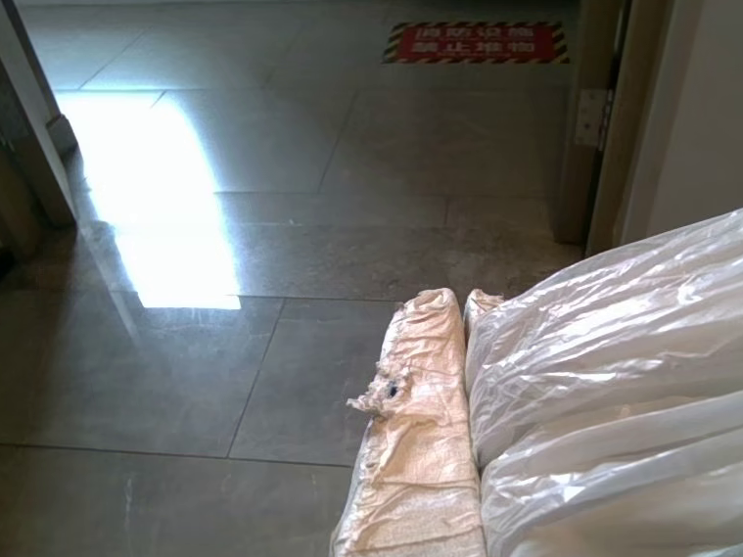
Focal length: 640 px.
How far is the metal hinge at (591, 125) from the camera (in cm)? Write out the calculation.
Actual span: about 9.4 cm
Opposite edges: (588, 146), (597, 89)
Apparent span = sqrt((597 - 588)^2 + (146 - 89)^2) = 58 px
Distance from the camera = focal length * actual span / apparent span = 640 * 9.4 / 58 = 103.7 cm
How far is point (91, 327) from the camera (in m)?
1.143
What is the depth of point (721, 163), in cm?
91.6
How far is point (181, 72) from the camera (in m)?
2.074
